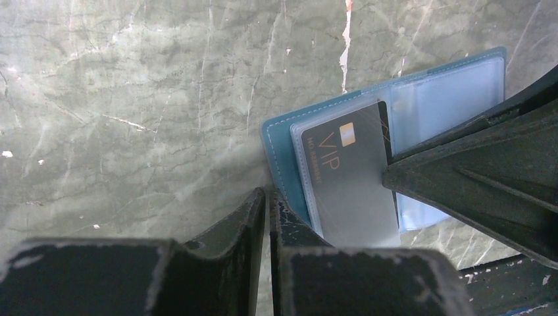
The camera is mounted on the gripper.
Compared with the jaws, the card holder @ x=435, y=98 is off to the right.
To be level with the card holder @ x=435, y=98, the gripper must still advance 5.3 cm.
